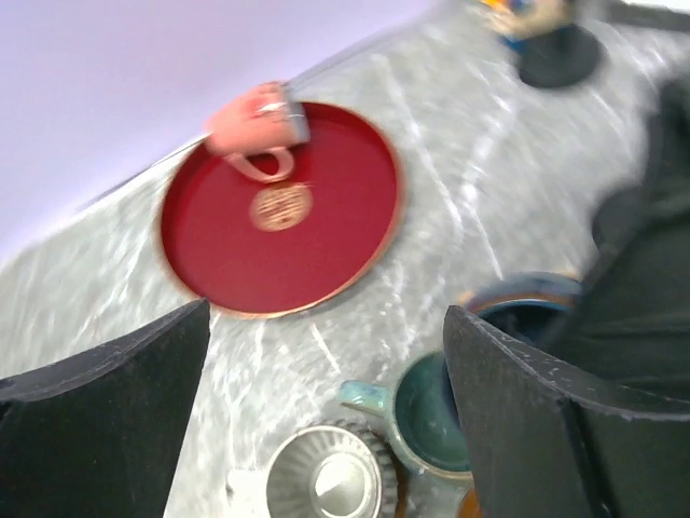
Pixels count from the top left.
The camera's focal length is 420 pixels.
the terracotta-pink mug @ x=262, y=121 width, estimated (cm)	12
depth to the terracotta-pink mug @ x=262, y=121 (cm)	50
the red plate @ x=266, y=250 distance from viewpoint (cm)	49
